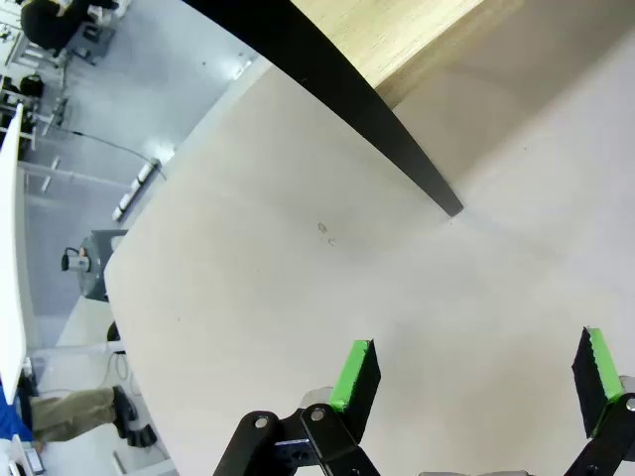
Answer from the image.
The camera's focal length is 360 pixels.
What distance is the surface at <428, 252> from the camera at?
22.6 cm, roughly.

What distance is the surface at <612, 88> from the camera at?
18.5 cm, roughly.

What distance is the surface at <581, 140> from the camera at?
19.5 cm, roughly.

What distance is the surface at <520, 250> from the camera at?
20.5 cm, roughly.

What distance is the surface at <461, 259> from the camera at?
21.8 cm, roughly.

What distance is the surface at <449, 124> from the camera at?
22.7 cm, roughly.

